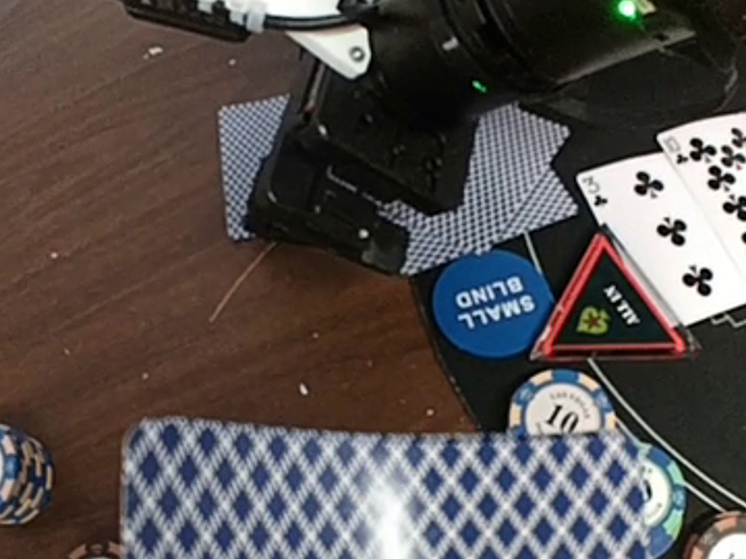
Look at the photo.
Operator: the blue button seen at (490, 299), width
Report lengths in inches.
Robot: roughly 1.9 inches
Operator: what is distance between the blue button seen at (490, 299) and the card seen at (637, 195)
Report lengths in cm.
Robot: That's roughly 8.8 centimetres.
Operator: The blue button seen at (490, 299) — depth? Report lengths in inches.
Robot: About 11.3 inches from the camera.
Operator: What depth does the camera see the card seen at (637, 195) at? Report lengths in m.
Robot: Estimated at 0.305 metres.
